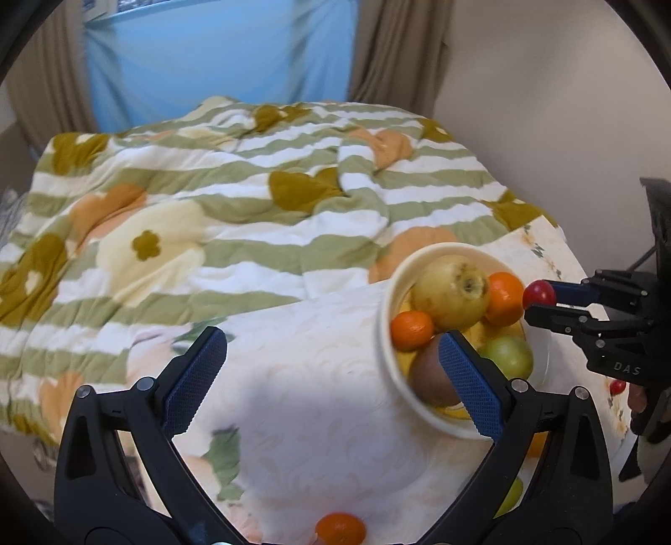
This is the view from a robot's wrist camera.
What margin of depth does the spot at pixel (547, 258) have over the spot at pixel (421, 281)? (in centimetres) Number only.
10.0
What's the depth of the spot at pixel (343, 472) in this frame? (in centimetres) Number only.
14.9
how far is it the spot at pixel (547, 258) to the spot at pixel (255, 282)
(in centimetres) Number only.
50.3
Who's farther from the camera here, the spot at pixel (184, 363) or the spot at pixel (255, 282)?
spot at pixel (255, 282)
